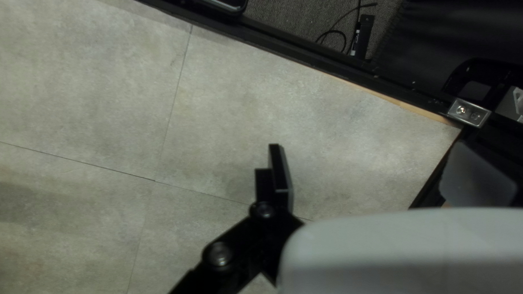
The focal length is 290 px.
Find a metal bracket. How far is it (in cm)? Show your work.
Position in the image: (465, 111)
Edges: (465, 122), (472, 103)
Size in the image = sqrt((472 - 465)^2 + (122 - 103)^2) = 20 px
Real size ≈ 2.0 cm
Depth = focal length * real size / size in the image = 290 * 2.0 / 20 = 29.0 cm
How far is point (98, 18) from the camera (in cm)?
25.0
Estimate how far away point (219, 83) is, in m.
0.280
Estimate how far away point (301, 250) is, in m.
0.074
